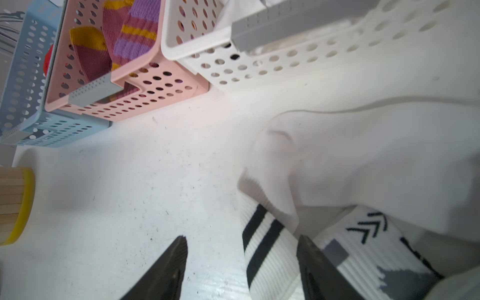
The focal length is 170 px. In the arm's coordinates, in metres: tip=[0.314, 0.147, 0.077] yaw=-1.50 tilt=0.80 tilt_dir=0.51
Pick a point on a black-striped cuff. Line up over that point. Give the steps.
Black-striped cuff: at (267, 259)
Spot straight below the gripper: (263, 230)
Offset right in the image ≈ 0.002 m
Offset up in the image ≈ -0.020 m
Image right, in the arm's axes = (cos(yaw), sin(yaw)) = (cos(-1.50), sin(-1.50)) = (0.071, -0.997)
Image up, in the arm's axes = (-sin(yaw), cos(yaw)) = (0.997, 0.071)
Move = offset right * image right + offset up * image up = 0.002 * (0.071, -0.997) + (-0.020) * (0.997, 0.071) = (-0.020, -0.003) m
Goal = tip + move = (0.314, 0.147) + (-0.020, -0.003) = (0.294, 0.144) m
Distance to move = sqrt((-0.020)^2 + (-0.003)^2) = 0.02022 m
Lined up to begin with (within 0.02 m)? 0.02022 >= 0.02, so no
